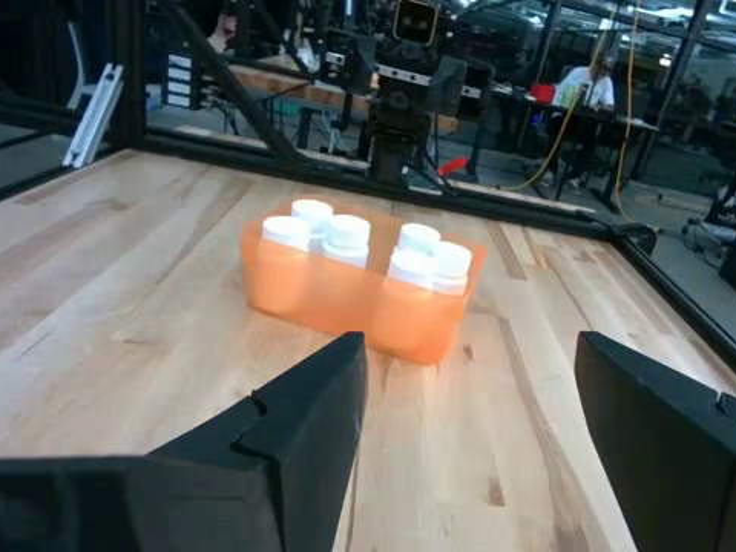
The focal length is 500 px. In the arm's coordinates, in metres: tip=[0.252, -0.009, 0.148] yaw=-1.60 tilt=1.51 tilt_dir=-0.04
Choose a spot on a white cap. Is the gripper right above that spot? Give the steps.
White cap: pixel (282, 229)
Spot straight below the gripper: below the image
Offset right in the image ≈ -0.113 m
Offset up in the image ≈ 0.271 m
Image right, in the arm's axes = (cos(yaw), sin(yaw)) = (cos(-1.60), sin(-1.60)) = (-0.029, -1.000)
Image up, in the arm's axes = (-sin(yaw), cos(yaw)) = (1.000, -0.029)
Move = offset right × image right + offset up × image up = -0.113 × (-0.029, -1.000) + 0.271 × (1.000, -0.029) = (0.274, 0.105) m
New position = tip + move = (0.252, -0.009) + (0.274, 0.105) = (0.526, 0.096) m
Length of the move = √(0.274² + 0.105²) = 0.293 m
Lined up (within 0.02 m)? 0.293 ≥ 0.02, so no
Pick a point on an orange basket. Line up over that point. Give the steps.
Orange basket: pixel (338, 298)
Spot straight below the gripper: below the image
Offset right in the image ≈ -0.062 m
Offset up in the image ≈ 0.247 m
Image right, in the arm's axes = (cos(yaw), sin(yaw)) = (cos(-1.60), sin(-1.60)) = (-0.029, -1.000)
Image up, in the arm's axes = (-sin(yaw), cos(yaw)) = (1.000, -0.029)
Move = offset right × image right + offset up × image up = -0.062 × (-0.029, -1.000) + 0.247 × (1.000, -0.029) = (0.249, 0.055) m
New position = tip + move = (0.252, -0.009) + (0.249, 0.055) = (0.501, 0.046) m
Length of the move = √(0.249² + 0.055²) = 0.255 m
Lined up already (within 0.02 m)? 0.255 ≥ 0.02, so no
